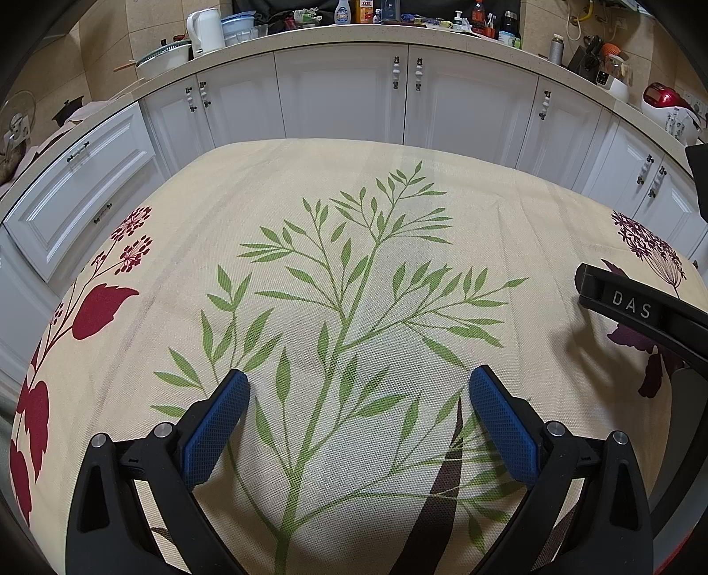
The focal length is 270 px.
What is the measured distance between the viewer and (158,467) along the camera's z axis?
48 millimetres

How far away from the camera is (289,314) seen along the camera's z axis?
0.13 metres

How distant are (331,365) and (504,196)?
19.9 centimetres

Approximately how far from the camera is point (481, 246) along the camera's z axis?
16.2 cm

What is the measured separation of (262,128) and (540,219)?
1037 millimetres

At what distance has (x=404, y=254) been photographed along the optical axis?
158 mm

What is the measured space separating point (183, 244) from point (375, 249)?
0.14 metres

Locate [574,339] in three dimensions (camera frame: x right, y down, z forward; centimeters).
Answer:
(12.6, 2.5, 12.0)

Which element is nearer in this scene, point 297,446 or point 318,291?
point 297,446

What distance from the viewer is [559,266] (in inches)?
5.99

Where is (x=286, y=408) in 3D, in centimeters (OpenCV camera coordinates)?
(-3.1, 4.7, 10.7)

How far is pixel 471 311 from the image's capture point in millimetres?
133

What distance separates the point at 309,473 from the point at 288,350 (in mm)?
57

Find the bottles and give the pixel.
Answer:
[343,11]

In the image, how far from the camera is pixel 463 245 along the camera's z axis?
163mm

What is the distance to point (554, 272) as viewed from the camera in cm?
14.9

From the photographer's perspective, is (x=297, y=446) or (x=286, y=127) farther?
(x=286, y=127)

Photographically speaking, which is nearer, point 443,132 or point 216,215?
point 216,215
